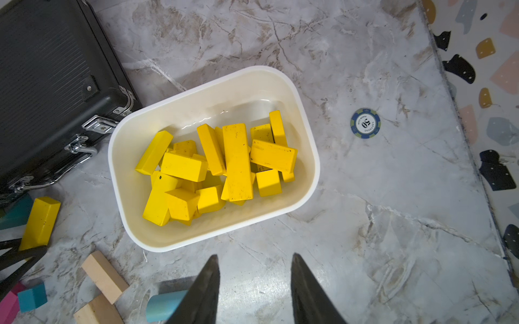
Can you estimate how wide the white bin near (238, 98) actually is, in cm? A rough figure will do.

16 centimeters

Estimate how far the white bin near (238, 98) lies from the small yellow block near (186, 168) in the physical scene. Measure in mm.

116 millimeters

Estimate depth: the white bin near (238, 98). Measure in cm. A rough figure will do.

26 centimeters

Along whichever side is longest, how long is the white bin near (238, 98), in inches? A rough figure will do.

10 inches

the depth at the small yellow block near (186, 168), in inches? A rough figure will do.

9 inches

